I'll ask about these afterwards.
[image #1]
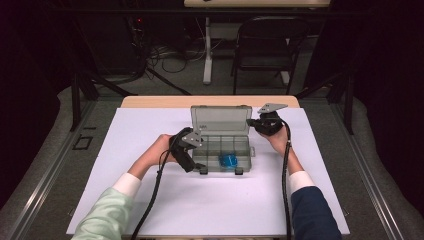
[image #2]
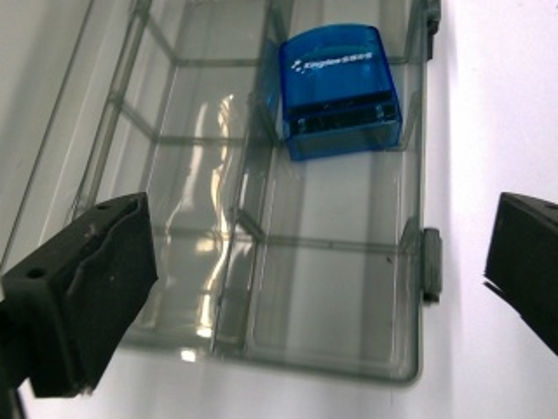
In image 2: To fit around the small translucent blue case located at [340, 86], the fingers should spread 4.9 cm.
